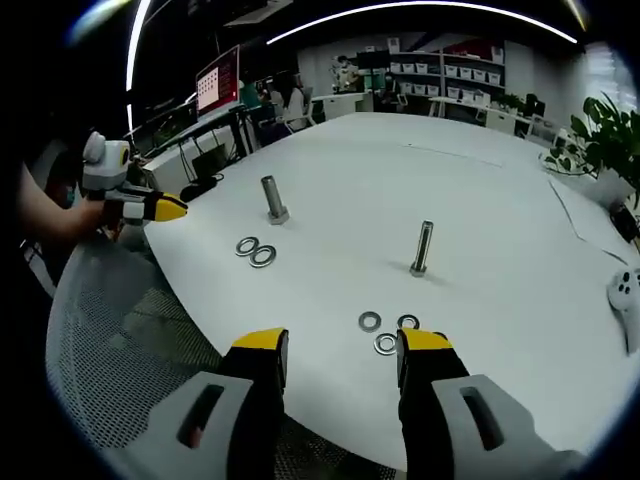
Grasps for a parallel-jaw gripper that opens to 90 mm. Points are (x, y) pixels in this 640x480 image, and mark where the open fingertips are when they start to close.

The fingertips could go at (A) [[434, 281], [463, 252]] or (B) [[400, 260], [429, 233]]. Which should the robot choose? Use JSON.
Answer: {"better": "B", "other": "misses"}

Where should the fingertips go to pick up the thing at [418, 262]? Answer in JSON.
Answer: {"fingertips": [[412, 242], [434, 257]]}

